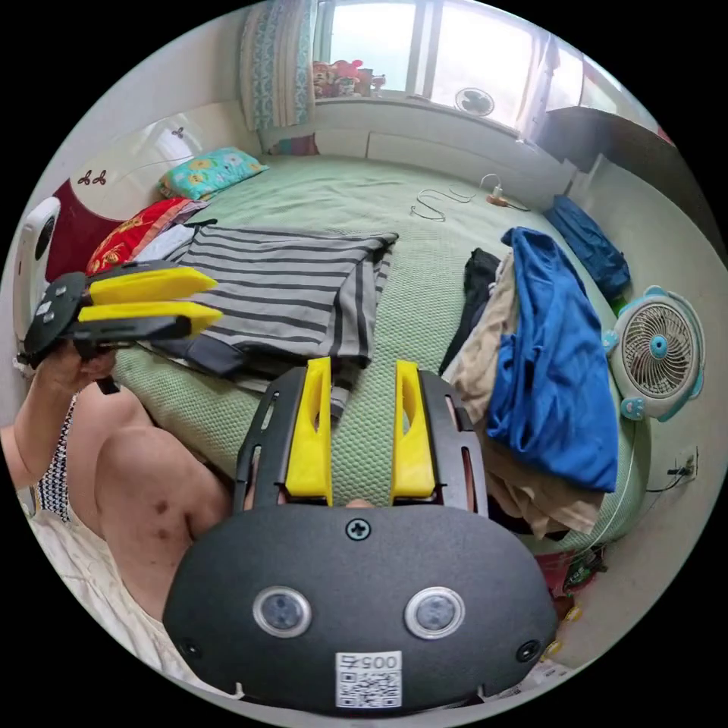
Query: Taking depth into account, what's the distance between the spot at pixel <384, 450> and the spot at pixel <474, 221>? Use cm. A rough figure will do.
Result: 68 cm
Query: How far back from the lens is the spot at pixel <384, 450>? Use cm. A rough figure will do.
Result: 21 cm
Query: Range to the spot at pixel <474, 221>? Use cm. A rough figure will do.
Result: 51 cm
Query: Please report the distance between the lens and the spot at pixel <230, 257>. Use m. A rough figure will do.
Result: 0.34 m
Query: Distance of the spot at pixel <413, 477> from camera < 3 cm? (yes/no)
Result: no
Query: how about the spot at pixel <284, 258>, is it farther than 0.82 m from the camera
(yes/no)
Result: no
